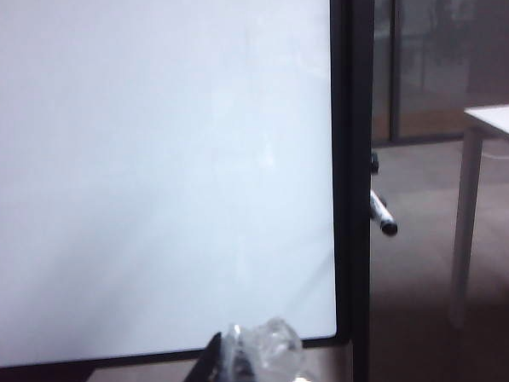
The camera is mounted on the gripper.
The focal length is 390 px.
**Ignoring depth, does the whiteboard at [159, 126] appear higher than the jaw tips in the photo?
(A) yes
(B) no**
A

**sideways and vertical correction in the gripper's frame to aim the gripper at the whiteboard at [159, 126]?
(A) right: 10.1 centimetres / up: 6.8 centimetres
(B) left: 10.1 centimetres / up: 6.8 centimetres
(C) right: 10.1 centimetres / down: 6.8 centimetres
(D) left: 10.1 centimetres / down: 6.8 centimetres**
D

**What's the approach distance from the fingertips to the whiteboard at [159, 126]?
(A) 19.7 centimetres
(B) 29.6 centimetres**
B

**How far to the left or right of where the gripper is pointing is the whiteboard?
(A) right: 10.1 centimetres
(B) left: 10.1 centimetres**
B

